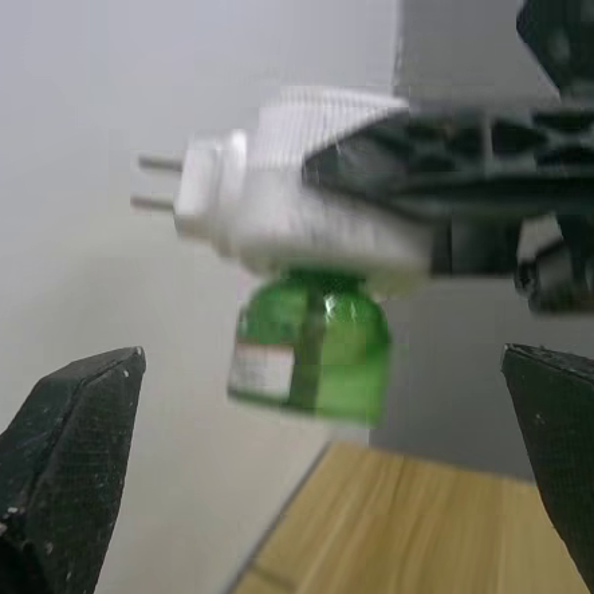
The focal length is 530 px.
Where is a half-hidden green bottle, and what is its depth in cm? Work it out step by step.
Location: (311, 354)
Edge pixels: (237, 327), (389, 355)
Apparent size = √((389 - 237)² + (355 - 327)²) = 155 px
Real size ≈ 3.7 cm
Distance from the camera = focal length × real size / apparent size = 530 × 3.7 / 155 = 12.7 cm
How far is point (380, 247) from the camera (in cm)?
11.5
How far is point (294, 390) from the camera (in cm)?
11.9
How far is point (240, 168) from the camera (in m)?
0.124
